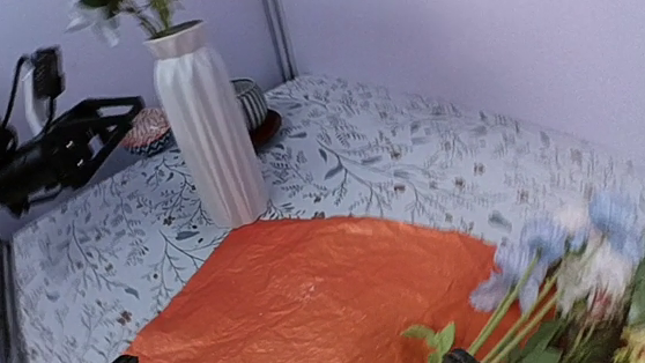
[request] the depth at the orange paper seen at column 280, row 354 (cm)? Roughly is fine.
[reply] ~30 centimeters.
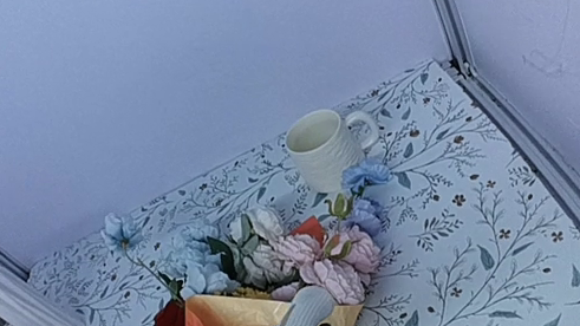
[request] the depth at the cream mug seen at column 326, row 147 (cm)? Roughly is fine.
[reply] ~54 centimeters.
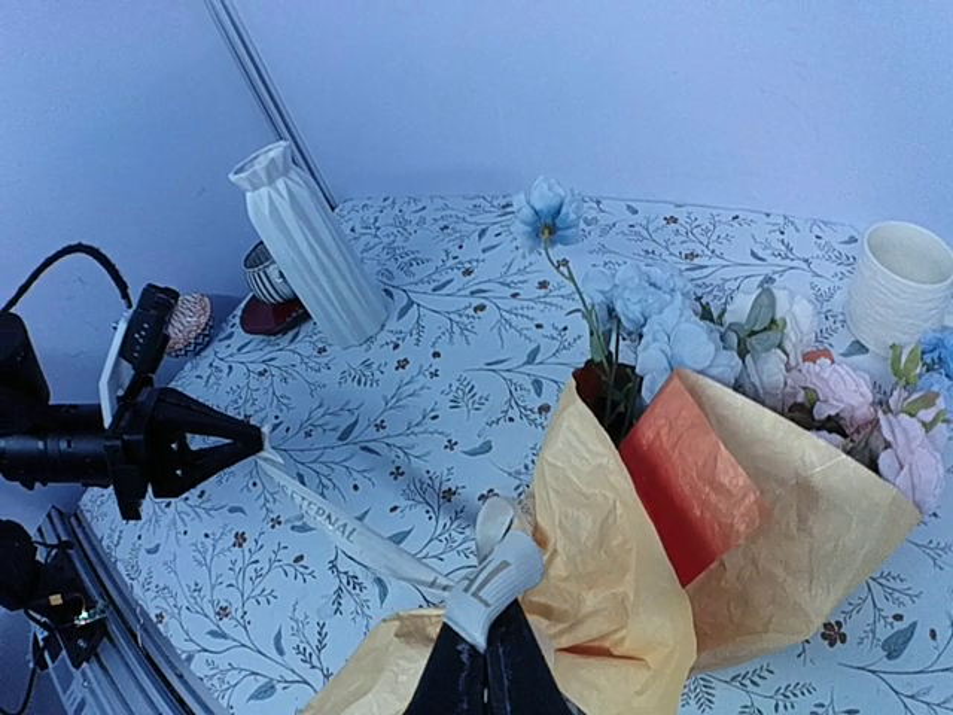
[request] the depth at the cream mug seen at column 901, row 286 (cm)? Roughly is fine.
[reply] ~30 centimeters.
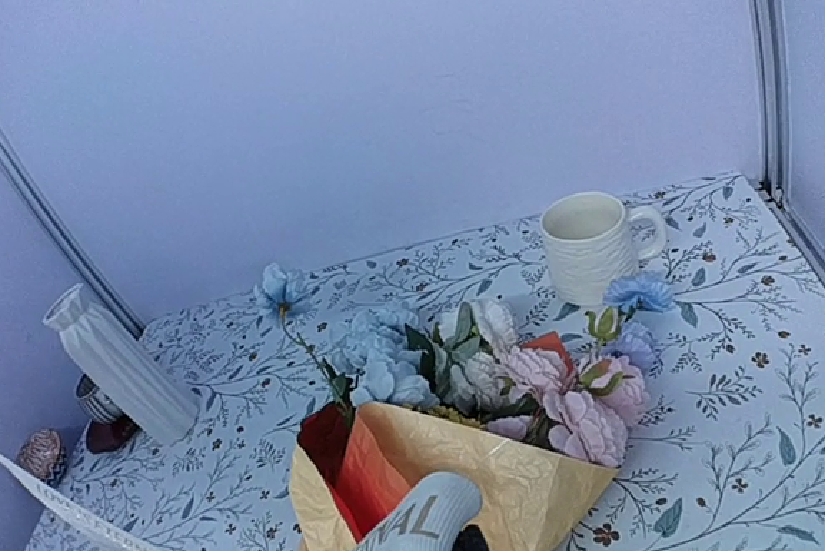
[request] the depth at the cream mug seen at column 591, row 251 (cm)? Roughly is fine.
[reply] ~45 centimeters.
